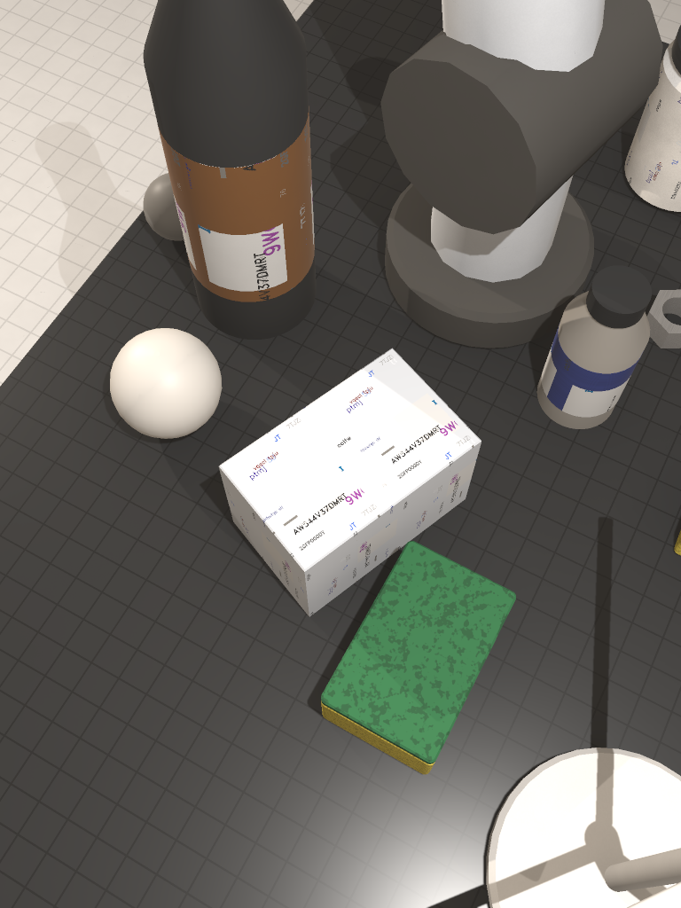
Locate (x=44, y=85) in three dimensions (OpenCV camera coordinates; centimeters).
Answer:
(-52.4, -65.3, 169.9)

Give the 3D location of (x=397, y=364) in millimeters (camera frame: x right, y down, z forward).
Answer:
(30, -47, 501)

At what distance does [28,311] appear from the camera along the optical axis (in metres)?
1.482

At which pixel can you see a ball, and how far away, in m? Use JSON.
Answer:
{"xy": [165, 383], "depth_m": 0.515}

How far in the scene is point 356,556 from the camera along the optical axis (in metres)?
0.488

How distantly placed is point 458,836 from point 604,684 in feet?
0.358

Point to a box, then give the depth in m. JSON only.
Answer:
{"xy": [350, 479], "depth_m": 0.472}

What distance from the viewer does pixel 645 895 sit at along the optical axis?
1.453 feet

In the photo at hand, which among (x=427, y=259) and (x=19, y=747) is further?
(x=427, y=259)

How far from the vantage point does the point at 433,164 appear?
0.494 meters

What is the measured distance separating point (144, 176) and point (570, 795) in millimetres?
1376

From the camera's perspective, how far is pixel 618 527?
540 millimetres

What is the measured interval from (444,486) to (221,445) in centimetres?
14.2

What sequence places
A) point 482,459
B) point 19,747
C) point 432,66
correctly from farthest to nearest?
point 482,459 > point 19,747 > point 432,66

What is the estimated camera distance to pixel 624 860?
44.9 centimetres

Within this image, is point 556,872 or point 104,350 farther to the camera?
point 104,350

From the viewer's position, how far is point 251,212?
49.2 centimetres

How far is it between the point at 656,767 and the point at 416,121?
34.0cm

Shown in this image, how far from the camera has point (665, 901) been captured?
0.258 meters
